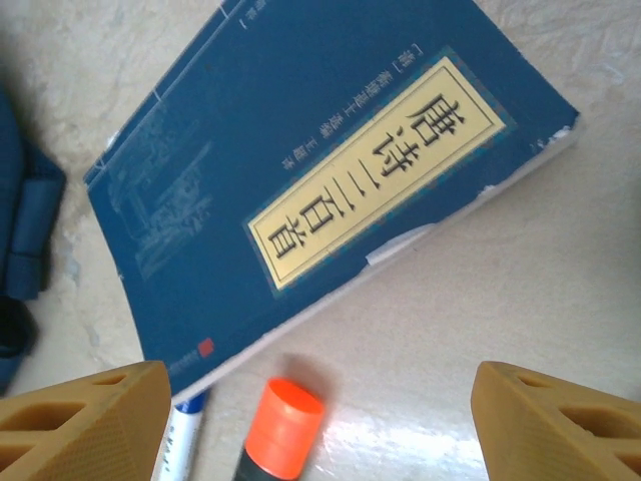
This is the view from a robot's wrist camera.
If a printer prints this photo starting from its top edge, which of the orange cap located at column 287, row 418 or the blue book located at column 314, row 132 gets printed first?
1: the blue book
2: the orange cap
1: the blue book

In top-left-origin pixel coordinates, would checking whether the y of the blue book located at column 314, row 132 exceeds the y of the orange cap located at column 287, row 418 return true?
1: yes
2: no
2: no

